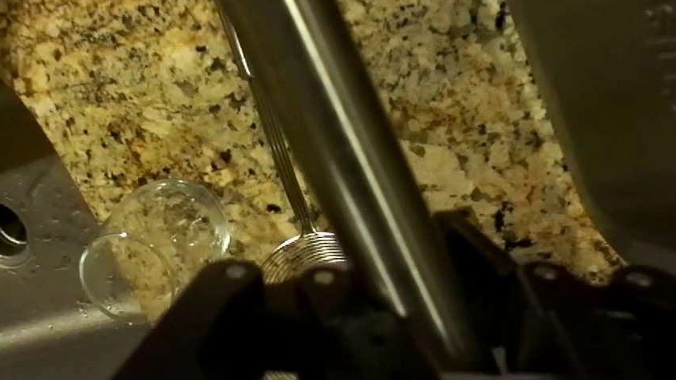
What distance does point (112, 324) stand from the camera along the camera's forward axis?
81.8cm

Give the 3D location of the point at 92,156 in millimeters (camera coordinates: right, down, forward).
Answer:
(-198, -27, 468)

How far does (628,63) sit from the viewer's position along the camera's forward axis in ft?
1.21

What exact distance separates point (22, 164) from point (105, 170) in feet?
1.28

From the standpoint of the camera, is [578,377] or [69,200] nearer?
[578,377]

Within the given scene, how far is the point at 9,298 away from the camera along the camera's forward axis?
34.23 inches

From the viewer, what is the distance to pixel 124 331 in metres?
0.80

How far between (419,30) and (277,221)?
17.8cm

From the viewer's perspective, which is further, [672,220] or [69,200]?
[69,200]

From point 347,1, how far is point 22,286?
0.72 m

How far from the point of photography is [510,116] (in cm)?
39.6

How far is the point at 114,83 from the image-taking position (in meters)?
0.44

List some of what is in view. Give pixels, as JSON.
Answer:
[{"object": "steel handle bar", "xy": [325, 105]}]

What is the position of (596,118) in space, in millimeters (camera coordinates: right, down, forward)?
(167, -46, 386)

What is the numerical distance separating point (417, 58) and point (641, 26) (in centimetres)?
13.4

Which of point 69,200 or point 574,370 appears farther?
point 69,200

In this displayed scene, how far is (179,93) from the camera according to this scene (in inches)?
17.11

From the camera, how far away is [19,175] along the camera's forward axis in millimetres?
789
